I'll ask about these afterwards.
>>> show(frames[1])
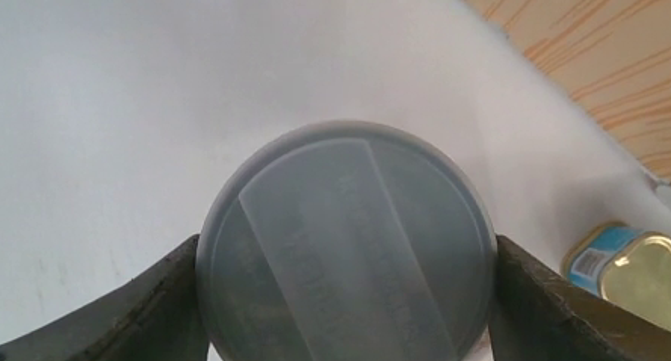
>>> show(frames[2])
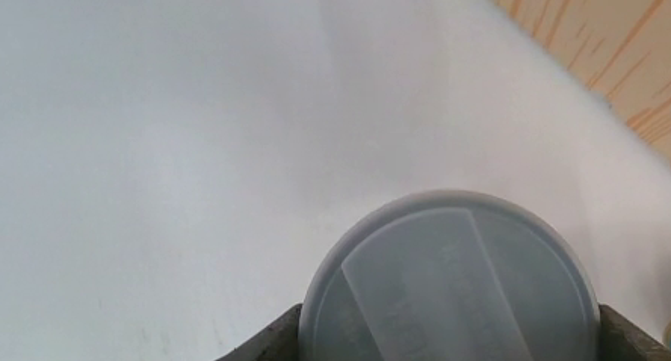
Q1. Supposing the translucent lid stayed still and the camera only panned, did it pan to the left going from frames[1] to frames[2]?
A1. yes

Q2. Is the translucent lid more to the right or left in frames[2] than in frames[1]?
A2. right

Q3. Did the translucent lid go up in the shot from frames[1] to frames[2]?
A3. no

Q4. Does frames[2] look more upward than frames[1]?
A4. yes

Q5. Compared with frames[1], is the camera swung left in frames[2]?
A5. yes

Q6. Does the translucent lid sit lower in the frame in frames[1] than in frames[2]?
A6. no

